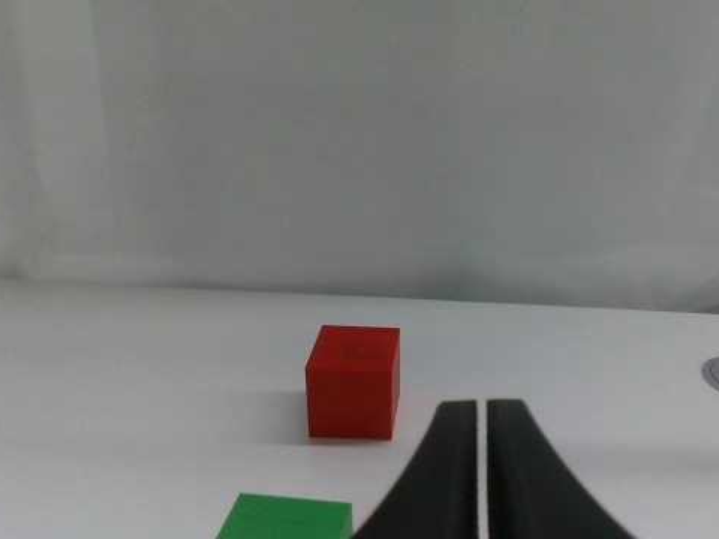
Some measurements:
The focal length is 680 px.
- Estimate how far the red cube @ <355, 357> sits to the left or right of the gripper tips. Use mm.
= 68 to the left
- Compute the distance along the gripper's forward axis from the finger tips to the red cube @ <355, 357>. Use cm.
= 25.8
